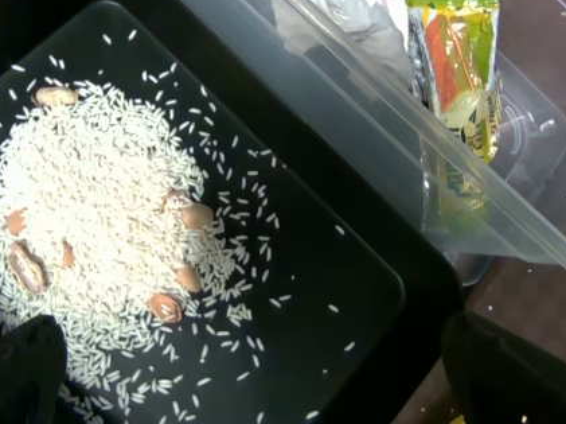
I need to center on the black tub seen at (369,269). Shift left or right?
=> Going by the photo, right.
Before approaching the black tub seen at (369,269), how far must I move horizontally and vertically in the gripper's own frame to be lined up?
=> Shift 2.7 inches to the right and 3.2 inches down.
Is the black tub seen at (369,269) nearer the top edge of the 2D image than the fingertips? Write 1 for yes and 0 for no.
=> 1.
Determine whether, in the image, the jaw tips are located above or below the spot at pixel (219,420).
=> In the image, the jaw tips are above the spot at pixel (219,420).
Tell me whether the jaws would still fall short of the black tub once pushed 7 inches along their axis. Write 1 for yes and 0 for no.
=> 0
